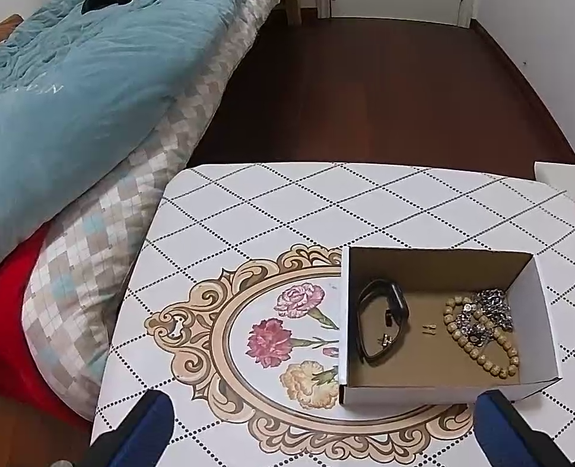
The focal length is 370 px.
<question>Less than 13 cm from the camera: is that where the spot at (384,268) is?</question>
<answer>No.</answer>
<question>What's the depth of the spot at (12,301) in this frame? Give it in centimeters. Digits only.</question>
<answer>33.6</answer>
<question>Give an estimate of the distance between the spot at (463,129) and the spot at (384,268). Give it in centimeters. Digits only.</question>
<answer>110.5</answer>
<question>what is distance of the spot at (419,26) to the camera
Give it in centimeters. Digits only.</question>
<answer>181.3</answer>
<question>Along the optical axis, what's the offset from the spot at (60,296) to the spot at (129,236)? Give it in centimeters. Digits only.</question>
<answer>8.9</answer>
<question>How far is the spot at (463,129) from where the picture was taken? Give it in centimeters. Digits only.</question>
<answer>117.8</answer>
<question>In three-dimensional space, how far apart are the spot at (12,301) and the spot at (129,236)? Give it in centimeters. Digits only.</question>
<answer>18.0</answer>
